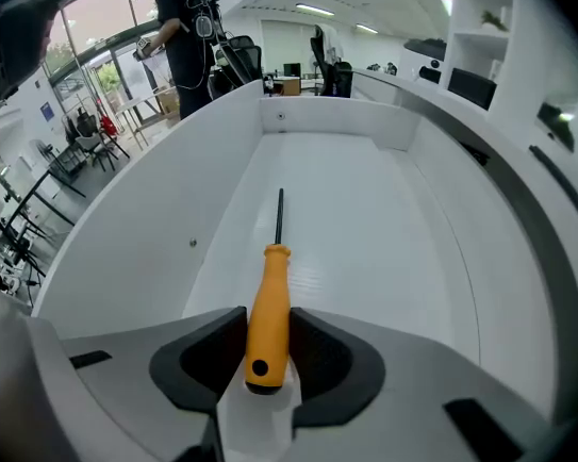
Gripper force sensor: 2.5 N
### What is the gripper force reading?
The gripper force sensor reads 2.5 N.

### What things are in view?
screwdriver, drawer, gripper, chairs, a person

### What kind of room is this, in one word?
office

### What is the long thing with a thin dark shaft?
a screwdriver

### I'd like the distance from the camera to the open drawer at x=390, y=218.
153 millimetres

